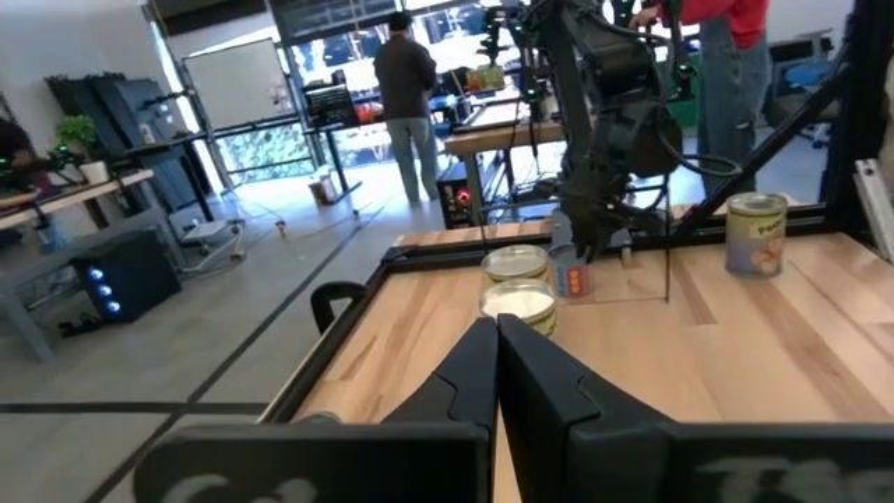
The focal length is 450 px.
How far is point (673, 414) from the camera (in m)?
0.373
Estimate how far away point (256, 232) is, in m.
3.949
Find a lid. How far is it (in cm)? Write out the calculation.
Position in the image: (517, 260)
Endpoints: (484, 261), (545, 261)
Span in the image = 545 - 484 = 61 px
True span ≈ 6.3 cm
Distance from the camera = focal length * true span / span in the image = 450 * 6.3 / 61 = 46.5 cm
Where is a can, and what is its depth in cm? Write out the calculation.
Position in the image: (756, 210)
Endpoints: (751, 275), (758, 193)
Span in the image = sqrt((758 - 751)^2 + (275 - 193)^2) = 82 px
True span ≈ 11.0 cm
Distance from the camera = focal length * true span / span in the image = 450 * 11.0 / 82 = 60.4 cm
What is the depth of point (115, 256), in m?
2.689
